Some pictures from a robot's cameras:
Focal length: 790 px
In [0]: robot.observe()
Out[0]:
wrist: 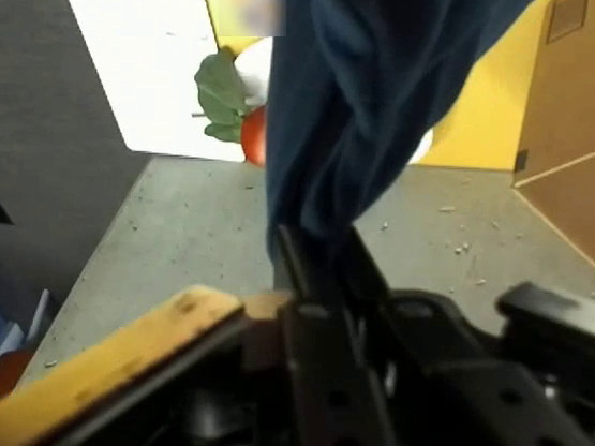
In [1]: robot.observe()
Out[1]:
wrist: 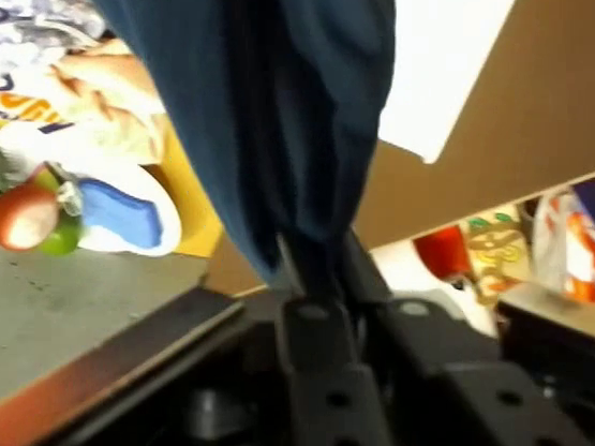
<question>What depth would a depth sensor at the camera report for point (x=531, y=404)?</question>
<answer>4.0 inches</answer>
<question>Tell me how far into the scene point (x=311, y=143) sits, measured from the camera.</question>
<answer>6.3 inches</answer>
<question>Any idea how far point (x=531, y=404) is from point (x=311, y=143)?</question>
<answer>2.9 inches</answer>
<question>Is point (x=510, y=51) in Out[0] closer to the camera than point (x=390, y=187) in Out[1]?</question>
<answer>No</answer>
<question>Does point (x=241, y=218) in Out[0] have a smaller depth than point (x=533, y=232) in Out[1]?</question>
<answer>No</answer>
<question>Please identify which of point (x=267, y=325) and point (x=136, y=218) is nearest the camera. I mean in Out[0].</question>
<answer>Point (x=267, y=325)</answer>
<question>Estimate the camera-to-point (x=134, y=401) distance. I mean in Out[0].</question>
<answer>4.0 inches</answer>
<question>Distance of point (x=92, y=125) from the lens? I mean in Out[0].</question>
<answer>92.8 inches</answer>
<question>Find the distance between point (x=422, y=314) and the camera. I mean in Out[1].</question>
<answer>5.2 inches</answer>
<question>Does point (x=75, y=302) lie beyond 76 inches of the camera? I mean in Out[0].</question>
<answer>No</answer>
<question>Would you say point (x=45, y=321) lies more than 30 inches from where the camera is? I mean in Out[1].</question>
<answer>Yes</answer>
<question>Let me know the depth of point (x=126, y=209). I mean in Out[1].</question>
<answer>35.9 inches</answer>
